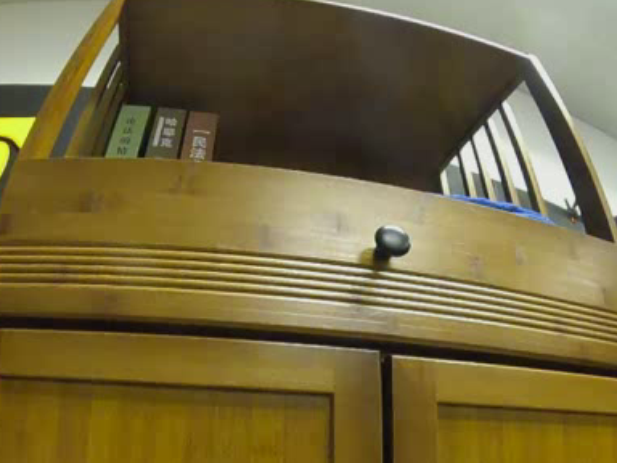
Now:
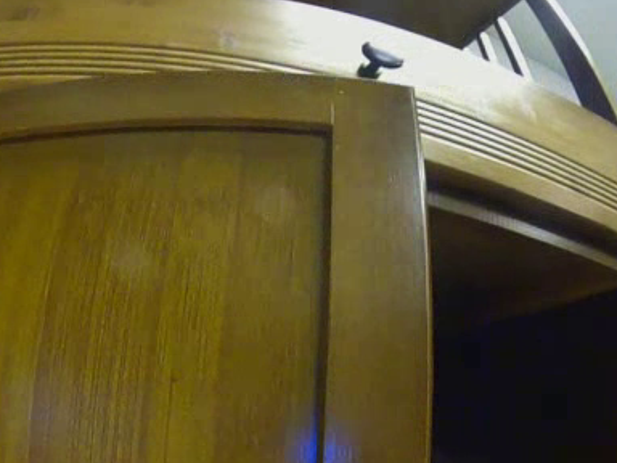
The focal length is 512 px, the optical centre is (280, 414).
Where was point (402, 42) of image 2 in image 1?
[407, 215]
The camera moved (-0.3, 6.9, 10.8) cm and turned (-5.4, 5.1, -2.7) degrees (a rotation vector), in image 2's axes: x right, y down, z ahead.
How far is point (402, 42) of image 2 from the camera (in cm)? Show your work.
In image 1: (407, 215)
Lens distortion: too large to triangulate
Estimated depth ≈ 25.7 cm
